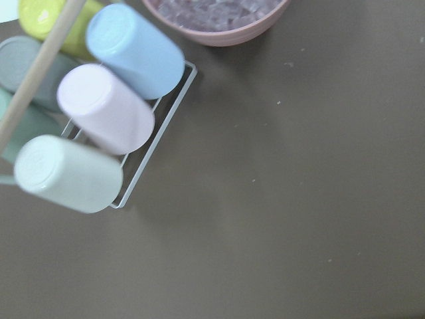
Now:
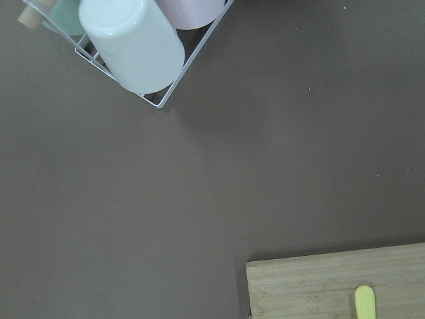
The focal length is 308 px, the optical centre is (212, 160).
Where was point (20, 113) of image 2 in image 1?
[7, 221]
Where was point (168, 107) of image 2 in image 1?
[128, 206]
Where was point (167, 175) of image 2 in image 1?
[130, 270]
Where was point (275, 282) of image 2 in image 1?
out of view
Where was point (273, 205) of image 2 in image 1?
[228, 296]
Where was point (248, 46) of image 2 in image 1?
[194, 146]
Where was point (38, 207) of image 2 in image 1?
[24, 305]
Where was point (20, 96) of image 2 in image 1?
[7, 205]
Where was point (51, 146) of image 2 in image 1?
[32, 248]
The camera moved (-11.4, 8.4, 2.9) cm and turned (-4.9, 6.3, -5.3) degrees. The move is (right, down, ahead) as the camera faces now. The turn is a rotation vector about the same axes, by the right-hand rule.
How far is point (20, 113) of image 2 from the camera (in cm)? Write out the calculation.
Same point in image 1: (7, 221)
Lens distortion: small
Without the rotation = (7, 221) rotated by (4.9, -6.3, 5.3) degrees = (-47, 176)
Disparity in x = -47 - 20 = -67 px
Pixels from centre = -47 - 212 = -259 px
Depth = (focal length * move right - pixels from centre * move ahead) / disparity = (308 * (-11.4) - (-259) * 2.9) / (-67) = (-3511.2 - (-751.1)) / (-67) = -2760.1 / (-67) = 41.2 cm
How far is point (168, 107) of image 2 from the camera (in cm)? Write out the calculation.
Same point in image 1: (128, 206)
Lens distortion: small
Without the rotation = (128, 206) rotated by (4.9, -6.3, 5.3) degrees = (88, 171)
Disparity in x = 88 - 168 = -80 px
Pixels from centre = 88 - 212 = -124 px
Depth = (focal length * move right - pixels from centre * move ahead) / disparity = (308 * (-11.4) - (-124) * 2.9) / (-80) = (-3511.2 - (-359.6)) / (-80) = -3151.6 / (-80) = 39.4 cm
